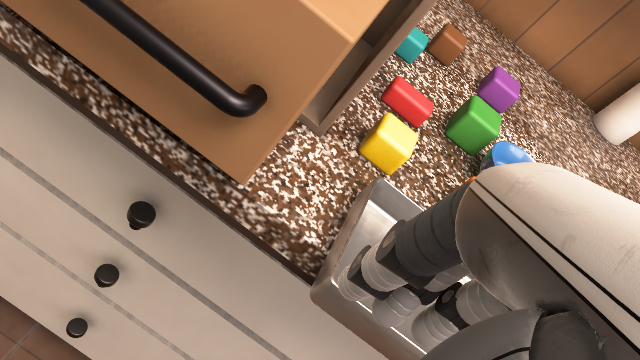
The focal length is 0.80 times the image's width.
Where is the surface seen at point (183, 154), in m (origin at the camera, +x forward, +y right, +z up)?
(0.428, -0.113, 0.021)

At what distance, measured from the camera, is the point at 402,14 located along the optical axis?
0.565 meters

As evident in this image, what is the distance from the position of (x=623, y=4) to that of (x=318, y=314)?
2.432ft

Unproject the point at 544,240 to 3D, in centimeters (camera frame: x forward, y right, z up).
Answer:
(11.4, 5.0, -1.3)

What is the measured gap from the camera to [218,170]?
427mm

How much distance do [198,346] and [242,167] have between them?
1.990ft

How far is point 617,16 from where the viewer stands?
907mm

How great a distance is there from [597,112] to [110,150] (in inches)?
35.12

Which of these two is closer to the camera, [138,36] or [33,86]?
[138,36]

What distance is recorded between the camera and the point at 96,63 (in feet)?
1.231

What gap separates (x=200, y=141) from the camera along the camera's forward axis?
0.384m

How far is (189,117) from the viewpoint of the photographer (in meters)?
0.374

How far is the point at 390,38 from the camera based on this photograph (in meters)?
0.435

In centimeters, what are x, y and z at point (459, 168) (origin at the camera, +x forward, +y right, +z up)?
(63.0, 17.0, 1.4)

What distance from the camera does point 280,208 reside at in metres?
0.440

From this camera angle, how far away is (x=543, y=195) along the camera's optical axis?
0.127m

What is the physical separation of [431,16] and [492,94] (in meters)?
0.185

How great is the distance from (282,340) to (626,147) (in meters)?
0.750

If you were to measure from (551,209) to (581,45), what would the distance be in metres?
0.973

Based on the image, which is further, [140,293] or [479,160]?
[140,293]

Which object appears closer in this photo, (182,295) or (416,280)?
(416,280)

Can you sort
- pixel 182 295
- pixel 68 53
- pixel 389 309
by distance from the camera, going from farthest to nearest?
pixel 182 295 > pixel 68 53 > pixel 389 309

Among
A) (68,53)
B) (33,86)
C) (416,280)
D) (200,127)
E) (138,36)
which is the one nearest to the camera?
(416,280)
